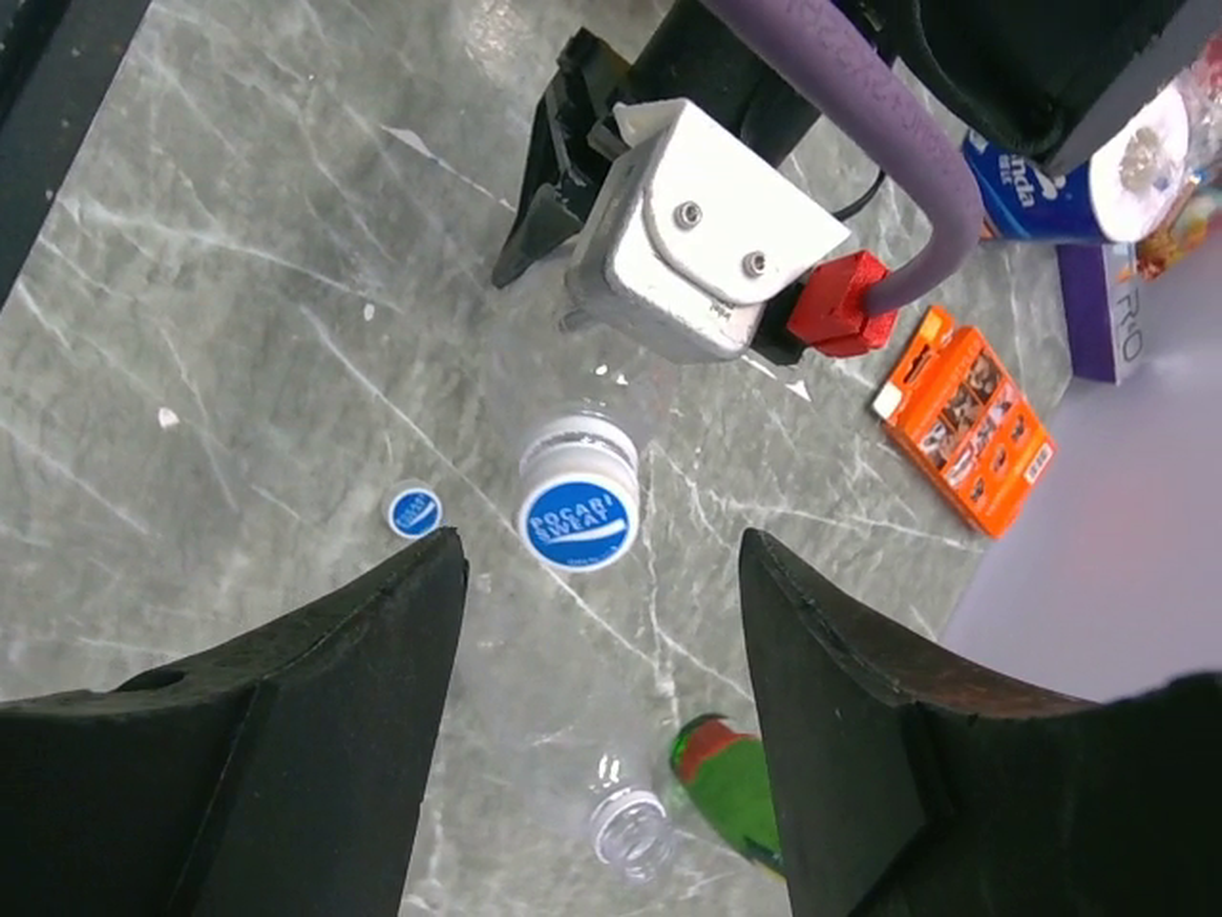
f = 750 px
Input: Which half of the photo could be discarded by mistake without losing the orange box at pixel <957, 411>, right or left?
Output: left
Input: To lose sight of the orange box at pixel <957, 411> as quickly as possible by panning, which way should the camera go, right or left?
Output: left
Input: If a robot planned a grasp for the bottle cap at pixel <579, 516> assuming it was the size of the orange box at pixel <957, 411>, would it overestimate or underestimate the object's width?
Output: overestimate
